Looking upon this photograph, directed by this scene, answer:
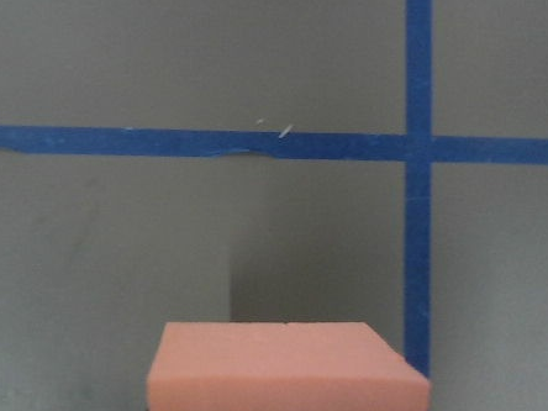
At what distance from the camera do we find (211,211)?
0.686ft

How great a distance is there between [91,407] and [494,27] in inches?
8.08

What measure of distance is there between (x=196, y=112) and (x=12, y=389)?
0.121m

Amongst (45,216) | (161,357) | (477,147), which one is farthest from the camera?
(477,147)

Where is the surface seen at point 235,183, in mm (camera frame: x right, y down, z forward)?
(-14, -8, 210)

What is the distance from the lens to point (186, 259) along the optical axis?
0.208 metres

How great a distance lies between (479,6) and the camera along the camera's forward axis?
0.222 m

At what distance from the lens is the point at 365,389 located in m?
0.128

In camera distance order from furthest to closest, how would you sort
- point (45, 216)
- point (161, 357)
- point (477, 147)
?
point (477, 147), point (45, 216), point (161, 357)

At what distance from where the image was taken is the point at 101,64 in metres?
0.204

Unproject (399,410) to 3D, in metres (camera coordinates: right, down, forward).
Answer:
(0.028, 0.046, 0.129)

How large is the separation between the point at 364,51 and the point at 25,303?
6.08 inches

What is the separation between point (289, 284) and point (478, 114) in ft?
0.312

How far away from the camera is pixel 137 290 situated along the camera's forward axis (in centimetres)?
20.6

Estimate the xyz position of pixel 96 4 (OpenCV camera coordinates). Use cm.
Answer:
(-6.4, -7.2, 20.4)

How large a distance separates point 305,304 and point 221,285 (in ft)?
0.105

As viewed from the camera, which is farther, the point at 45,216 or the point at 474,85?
the point at 474,85

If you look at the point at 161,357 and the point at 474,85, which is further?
the point at 474,85

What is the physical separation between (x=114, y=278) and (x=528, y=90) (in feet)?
0.556

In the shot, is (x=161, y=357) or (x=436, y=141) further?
(x=436, y=141)

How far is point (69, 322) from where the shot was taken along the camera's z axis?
0.202m

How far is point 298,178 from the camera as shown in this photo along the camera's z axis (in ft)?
0.699

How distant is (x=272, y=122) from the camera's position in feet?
0.695
